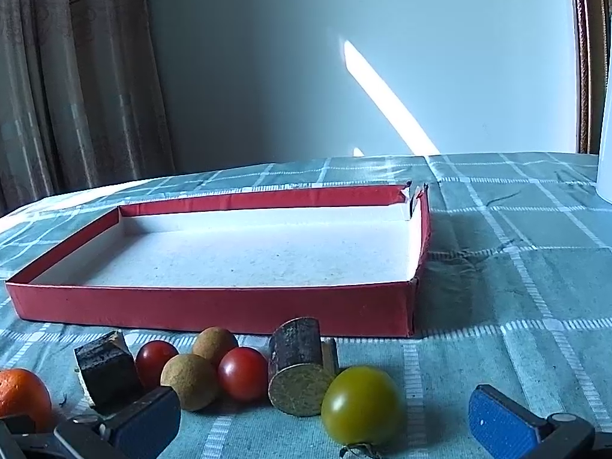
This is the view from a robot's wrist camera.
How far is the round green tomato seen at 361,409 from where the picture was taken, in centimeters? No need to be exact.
17 cm
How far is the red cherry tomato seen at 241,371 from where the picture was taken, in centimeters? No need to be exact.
21 cm
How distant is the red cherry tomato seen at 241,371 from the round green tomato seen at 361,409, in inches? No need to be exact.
3 in
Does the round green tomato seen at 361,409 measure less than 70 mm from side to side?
yes
